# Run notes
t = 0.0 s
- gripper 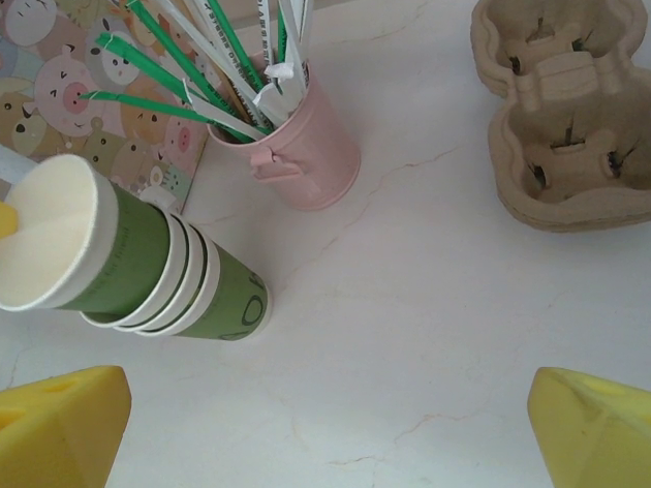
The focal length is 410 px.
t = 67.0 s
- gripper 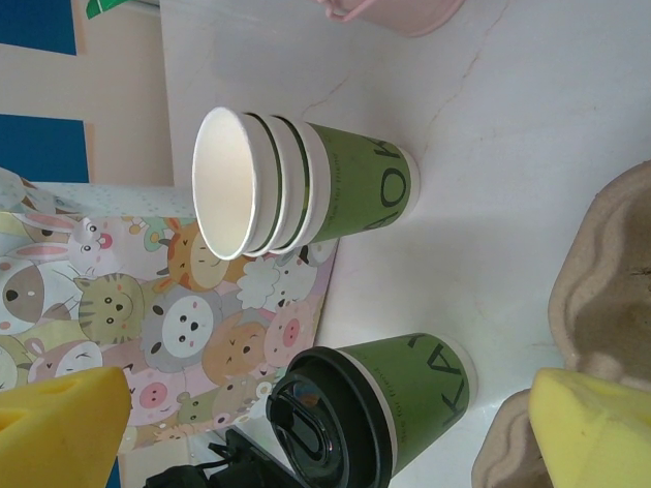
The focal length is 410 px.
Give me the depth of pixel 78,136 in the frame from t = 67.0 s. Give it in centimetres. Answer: 67.4
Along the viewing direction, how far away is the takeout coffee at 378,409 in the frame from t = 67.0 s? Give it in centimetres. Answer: 20.5
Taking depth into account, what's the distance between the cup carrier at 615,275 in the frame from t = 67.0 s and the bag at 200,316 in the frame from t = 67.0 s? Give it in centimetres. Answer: 26.3
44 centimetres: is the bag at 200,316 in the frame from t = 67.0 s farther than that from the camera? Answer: no
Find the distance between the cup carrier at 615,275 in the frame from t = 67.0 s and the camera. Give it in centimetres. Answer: 16.5
